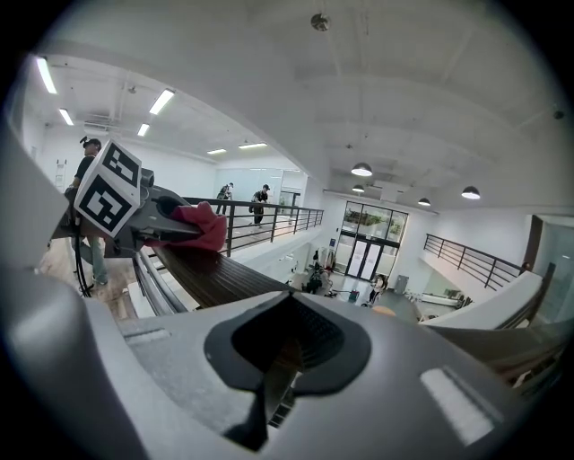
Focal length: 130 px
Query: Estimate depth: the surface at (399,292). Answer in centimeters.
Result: 593.8 cm
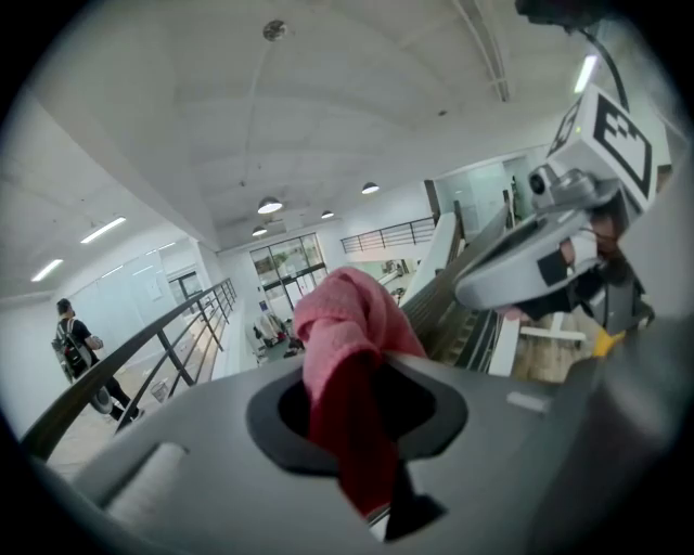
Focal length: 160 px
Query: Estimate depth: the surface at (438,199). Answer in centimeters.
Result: 542.6 cm
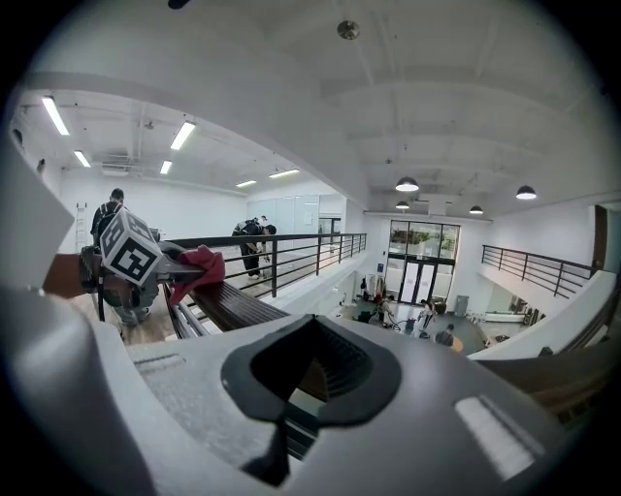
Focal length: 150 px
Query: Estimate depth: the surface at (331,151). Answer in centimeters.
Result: 266.0 cm
